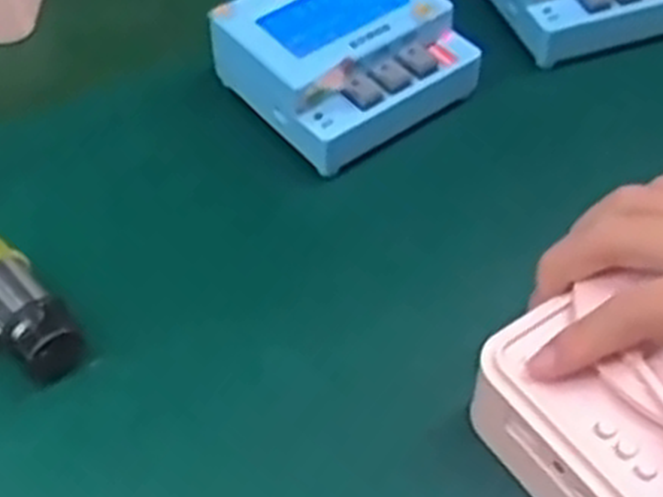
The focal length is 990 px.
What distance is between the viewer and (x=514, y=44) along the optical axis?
54.8 cm

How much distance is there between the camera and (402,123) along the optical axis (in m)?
0.487

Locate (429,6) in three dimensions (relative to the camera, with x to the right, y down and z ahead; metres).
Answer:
(0.049, -0.121, 0.489)

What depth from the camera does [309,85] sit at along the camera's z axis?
1.497ft

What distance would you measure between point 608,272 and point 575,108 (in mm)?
189

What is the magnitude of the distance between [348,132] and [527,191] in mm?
133

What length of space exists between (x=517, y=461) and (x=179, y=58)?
0.873ft

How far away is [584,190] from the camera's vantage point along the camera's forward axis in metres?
0.557

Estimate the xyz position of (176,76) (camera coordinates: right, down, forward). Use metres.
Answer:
(-0.081, -0.090, 0.510)

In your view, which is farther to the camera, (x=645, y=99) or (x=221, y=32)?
(x=645, y=99)

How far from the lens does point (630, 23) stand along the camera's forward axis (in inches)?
20.61

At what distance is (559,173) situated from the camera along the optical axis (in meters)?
0.551

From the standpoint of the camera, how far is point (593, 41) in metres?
0.525

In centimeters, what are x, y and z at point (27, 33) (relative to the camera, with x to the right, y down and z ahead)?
(-18.1, -12.8, 57.5)

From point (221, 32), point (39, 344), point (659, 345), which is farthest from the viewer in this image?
point (221, 32)

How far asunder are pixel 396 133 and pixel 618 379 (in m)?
0.181

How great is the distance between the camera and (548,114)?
540 millimetres

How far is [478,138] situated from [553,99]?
4.5cm

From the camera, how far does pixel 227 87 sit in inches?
20.36

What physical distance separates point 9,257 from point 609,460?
0.255 meters

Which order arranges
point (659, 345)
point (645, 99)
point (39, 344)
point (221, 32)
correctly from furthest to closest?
point (645, 99) → point (221, 32) → point (39, 344) → point (659, 345)
